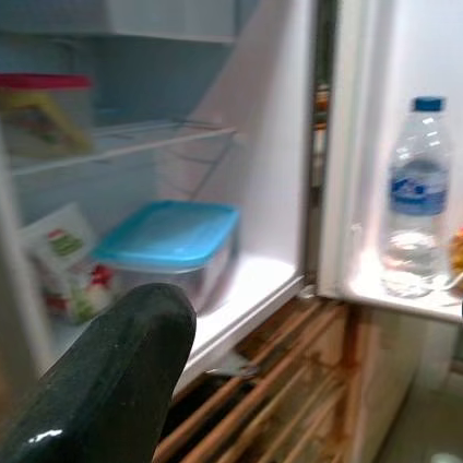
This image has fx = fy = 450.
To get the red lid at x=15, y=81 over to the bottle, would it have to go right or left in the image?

Right

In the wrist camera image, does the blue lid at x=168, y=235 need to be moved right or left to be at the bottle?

Right

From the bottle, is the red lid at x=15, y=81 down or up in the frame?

Up

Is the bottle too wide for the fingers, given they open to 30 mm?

Yes

